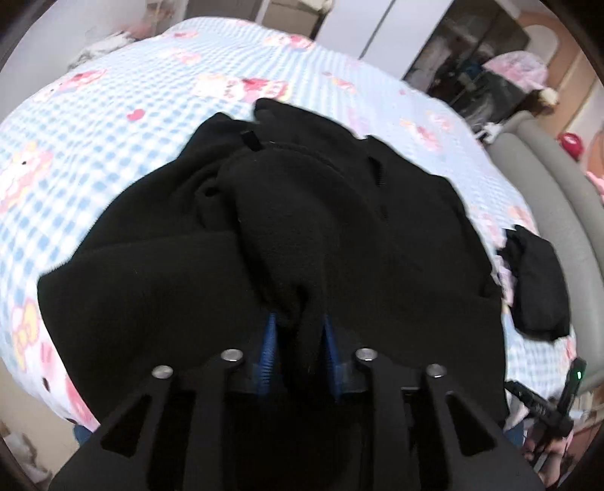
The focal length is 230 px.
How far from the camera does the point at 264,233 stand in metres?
0.12

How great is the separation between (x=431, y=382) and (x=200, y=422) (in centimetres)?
6.1

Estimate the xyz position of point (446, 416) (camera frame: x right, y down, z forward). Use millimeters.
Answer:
(36, 41, 37)

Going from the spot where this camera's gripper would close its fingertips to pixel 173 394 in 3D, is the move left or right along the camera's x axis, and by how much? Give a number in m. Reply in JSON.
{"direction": "left", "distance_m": 0.034}

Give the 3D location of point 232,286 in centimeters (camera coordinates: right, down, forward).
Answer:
(-3.5, 2.0, 12.1)

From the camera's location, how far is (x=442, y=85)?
1.36m

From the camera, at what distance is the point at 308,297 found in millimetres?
109

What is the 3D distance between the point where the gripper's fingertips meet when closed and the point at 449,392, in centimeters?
9.5

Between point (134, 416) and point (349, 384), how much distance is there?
0.06 m

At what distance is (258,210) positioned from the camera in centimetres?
12.4

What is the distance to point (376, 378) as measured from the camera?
2.27 inches

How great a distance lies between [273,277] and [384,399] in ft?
0.25

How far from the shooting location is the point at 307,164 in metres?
0.14

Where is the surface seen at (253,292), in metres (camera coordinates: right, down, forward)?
(-0.024, 0.023, 0.122)

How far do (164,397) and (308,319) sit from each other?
7.3 cm

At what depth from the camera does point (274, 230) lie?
0.12 meters

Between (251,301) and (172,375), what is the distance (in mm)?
68

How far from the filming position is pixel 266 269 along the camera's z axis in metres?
0.12

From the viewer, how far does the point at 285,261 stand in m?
0.11

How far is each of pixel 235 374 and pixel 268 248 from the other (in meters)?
0.07
